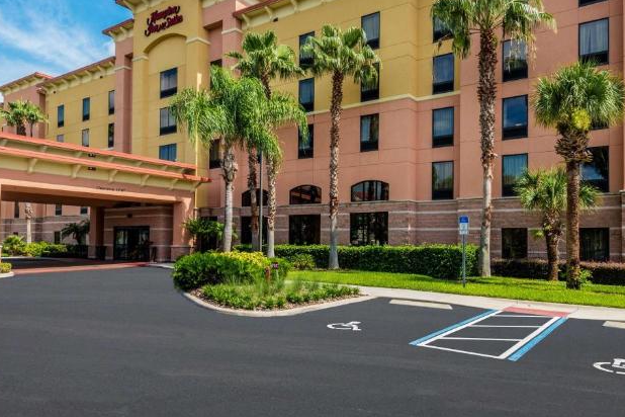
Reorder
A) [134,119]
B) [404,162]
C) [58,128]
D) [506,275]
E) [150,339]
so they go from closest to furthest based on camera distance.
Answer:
[150,339]
[506,275]
[404,162]
[134,119]
[58,128]

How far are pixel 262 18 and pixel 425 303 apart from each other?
26619mm

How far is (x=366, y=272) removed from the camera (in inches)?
1025

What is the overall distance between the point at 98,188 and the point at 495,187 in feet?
74.7

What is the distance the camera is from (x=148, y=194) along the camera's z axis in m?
34.2

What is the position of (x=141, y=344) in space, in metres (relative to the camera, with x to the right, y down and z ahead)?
(-3.30, 2.62, 10.12)

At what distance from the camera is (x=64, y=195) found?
33678mm

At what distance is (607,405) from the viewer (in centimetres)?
683

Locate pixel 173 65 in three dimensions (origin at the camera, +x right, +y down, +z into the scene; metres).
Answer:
(-10.84, -11.23, 40.42)

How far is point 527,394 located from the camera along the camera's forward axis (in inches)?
287

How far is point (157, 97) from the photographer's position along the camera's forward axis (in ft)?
137

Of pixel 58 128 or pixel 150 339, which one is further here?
pixel 58 128

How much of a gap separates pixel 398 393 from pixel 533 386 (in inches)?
84.2

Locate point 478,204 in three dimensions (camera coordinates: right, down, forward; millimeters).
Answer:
(8679, -203, 26578)

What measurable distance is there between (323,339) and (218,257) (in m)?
8.49

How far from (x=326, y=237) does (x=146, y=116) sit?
20.2 metres

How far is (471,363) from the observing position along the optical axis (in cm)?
896

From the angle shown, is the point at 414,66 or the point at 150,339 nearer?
the point at 150,339

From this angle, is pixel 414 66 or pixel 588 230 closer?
pixel 588 230

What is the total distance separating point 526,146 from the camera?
25.9m

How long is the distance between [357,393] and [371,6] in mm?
28413

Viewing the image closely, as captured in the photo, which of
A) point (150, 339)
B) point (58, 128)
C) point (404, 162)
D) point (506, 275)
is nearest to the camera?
point (150, 339)

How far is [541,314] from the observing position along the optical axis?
14.4m
